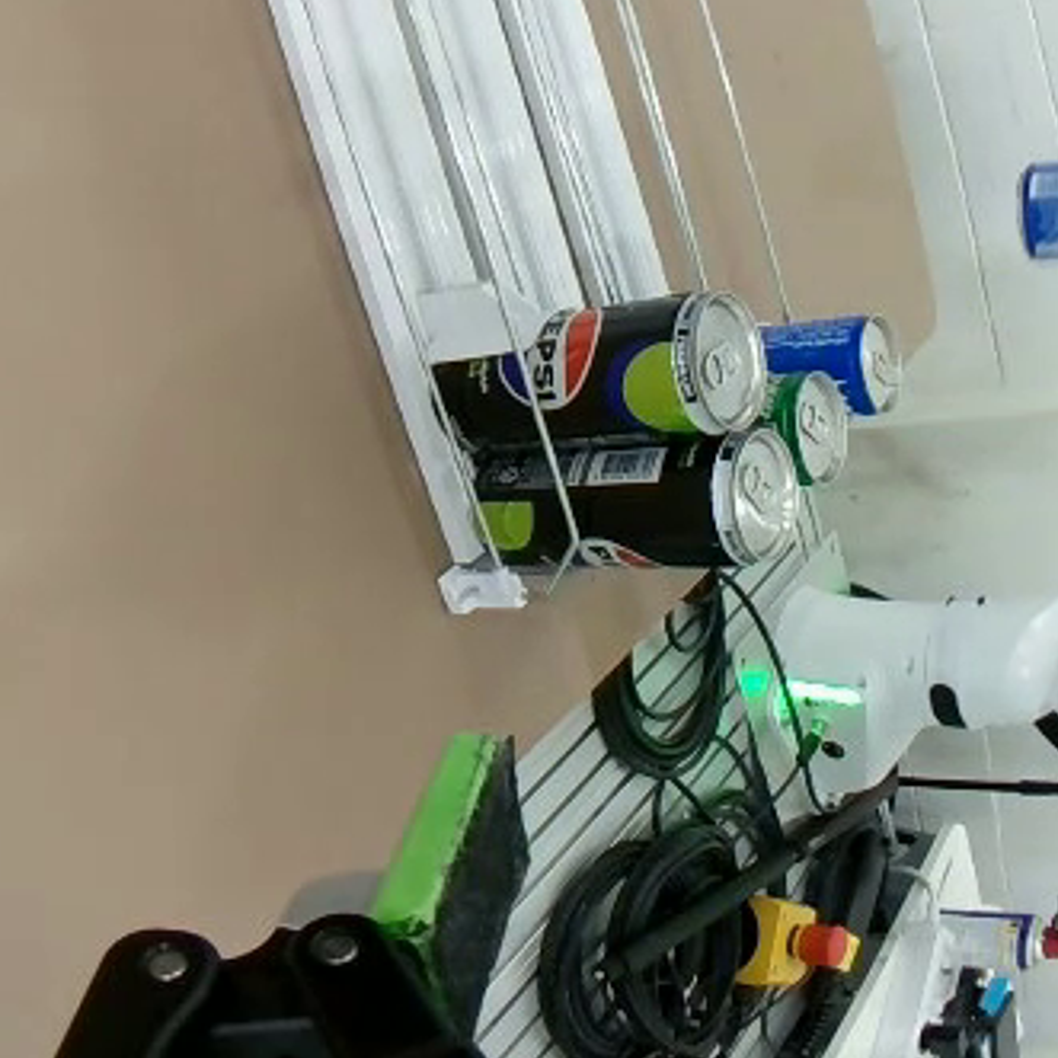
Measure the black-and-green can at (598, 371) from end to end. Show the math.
True size ≈ 13.9 cm
Edge pixels: (436, 382), (762, 360)
Size in the image = sqrt((762 - 436)^2 + (382 - 360)^2) = 327 px
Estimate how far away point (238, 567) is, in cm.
41.4
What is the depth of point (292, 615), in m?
0.434
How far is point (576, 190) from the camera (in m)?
0.597
